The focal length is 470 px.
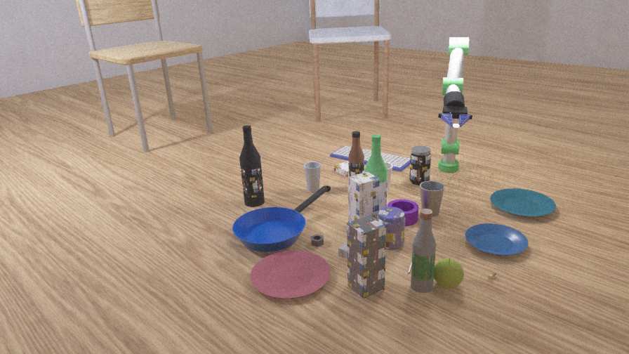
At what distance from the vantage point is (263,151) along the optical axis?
2290 millimetres

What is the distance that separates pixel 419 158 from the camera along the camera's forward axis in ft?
5.964

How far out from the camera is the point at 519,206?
5.485 feet

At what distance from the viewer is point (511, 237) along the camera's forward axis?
148.3cm

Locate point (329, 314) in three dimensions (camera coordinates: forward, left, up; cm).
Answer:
(120.3, -3.8, -34.9)

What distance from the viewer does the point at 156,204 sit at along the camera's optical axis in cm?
181.7

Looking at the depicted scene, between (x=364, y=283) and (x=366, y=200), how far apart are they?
305 mm

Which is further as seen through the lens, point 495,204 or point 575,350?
point 495,204

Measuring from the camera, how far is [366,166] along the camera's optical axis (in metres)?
1.558

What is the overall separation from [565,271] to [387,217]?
1.679 feet

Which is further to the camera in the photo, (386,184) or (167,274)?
(386,184)

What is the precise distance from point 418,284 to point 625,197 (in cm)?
97.7

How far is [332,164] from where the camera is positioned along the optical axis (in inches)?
83.00

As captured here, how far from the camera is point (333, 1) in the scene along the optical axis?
2.792 meters

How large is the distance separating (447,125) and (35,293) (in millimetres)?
1534

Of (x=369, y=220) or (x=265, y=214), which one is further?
(x=265, y=214)

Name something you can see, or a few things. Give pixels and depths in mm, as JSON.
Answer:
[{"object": "plate", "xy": [496, 239], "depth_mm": 1483}, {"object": "cup", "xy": [312, 176], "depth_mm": 1809}]

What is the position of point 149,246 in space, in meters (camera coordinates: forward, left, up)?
(1.535, 0.536, -0.227)
